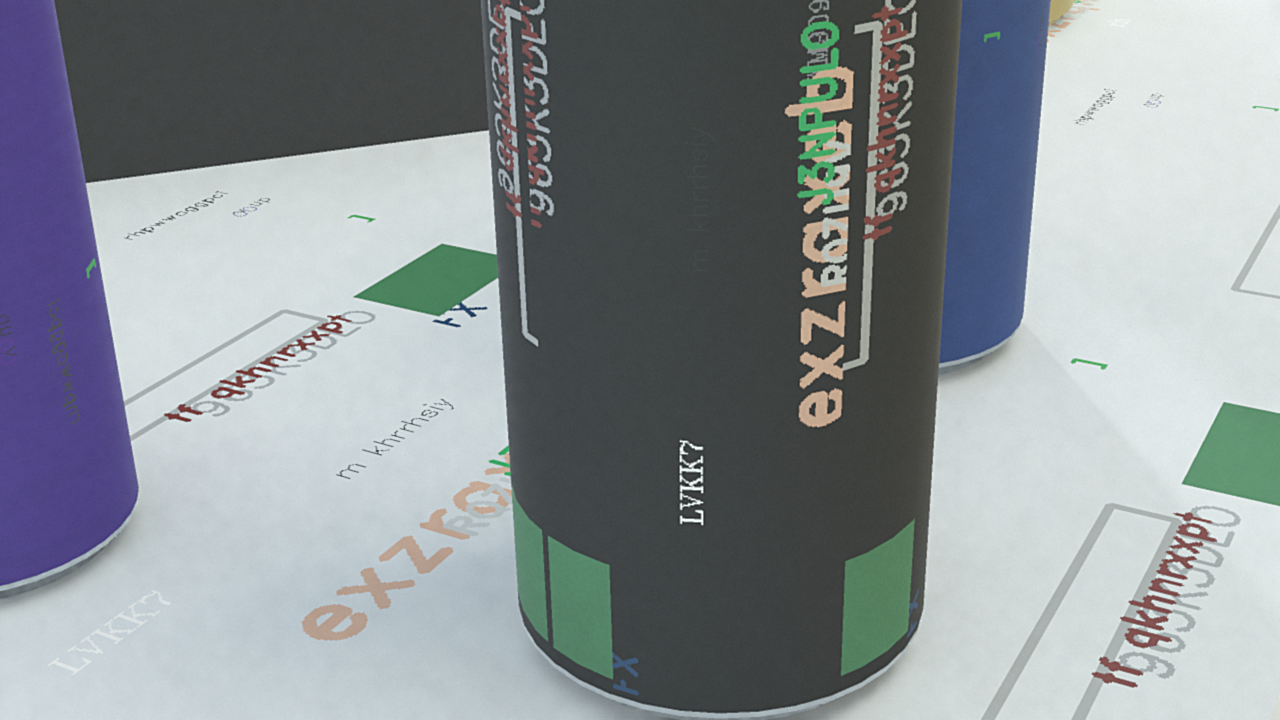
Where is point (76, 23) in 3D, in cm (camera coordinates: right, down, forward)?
(-15.0, -9.0, 45.6)

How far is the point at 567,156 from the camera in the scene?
22.1 cm

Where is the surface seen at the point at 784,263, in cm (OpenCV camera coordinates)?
(1.9, -1.2, 22.0)

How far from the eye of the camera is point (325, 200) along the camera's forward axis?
0.458 meters

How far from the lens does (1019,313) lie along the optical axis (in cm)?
36.6

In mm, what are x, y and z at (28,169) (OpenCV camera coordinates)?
(-95, -30, 266)

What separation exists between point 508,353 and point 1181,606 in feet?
0.395

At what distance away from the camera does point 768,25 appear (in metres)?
0.206

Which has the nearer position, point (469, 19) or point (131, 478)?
point (131, 478)

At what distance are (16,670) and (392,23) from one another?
0.848 feet

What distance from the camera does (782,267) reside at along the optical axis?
220 mm

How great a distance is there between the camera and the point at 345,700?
26.4 cm

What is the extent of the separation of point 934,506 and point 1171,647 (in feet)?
0.177

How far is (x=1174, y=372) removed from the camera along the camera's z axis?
0.357 metres

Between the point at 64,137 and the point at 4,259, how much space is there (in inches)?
0.89

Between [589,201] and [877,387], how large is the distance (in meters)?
0.048

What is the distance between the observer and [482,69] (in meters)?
0.499

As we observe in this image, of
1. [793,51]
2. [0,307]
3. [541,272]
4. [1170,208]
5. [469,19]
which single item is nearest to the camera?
[793,51]

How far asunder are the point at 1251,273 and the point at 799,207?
223mm

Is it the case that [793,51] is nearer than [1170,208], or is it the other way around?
[793,51]

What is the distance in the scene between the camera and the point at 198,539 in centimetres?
30.7

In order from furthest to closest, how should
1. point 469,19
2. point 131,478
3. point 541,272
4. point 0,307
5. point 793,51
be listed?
point 469,19, point 131,478, point 0,307, point 541,272, point 793,51
